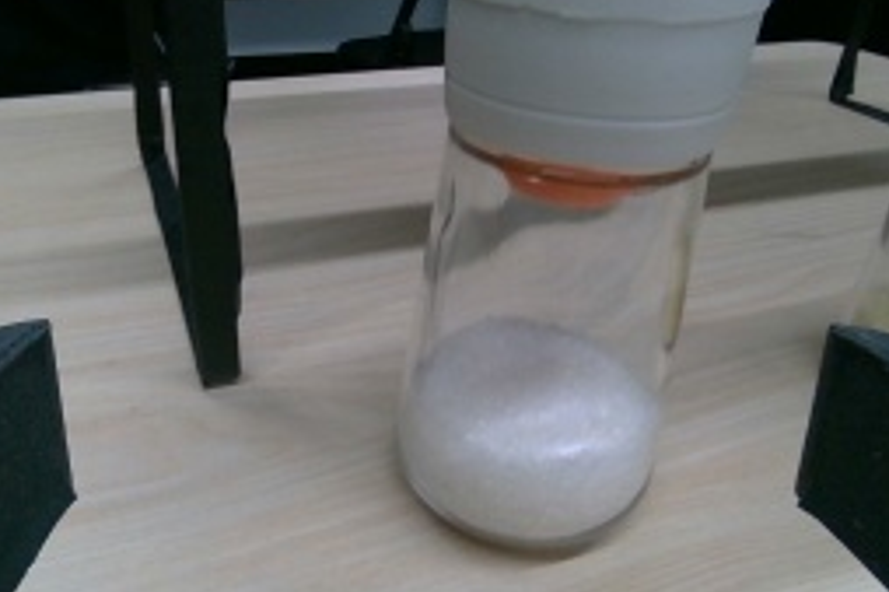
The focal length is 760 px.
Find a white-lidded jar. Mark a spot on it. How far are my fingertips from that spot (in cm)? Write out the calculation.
Where the fingertips would meet: pixel (428, 362), depth ≈ 11.4 cm
White-lidded jar: pixel (607, 5), depth ≈ 11.9 cm
Ahead = object depth - fingertip depth = 11.9 - 11.4 = 0.5 cm
Right of the fingertips ≈ 2.9 cm
Down from the fingertips ≈ -5.6 cm
Total distance = √(ahead² + right² + down²) = √(0.5² + 2.9² + (-5.6)²) = 6.3 cm
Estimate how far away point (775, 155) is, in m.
0.431
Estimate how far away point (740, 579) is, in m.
0.185
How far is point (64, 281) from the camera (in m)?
0.296
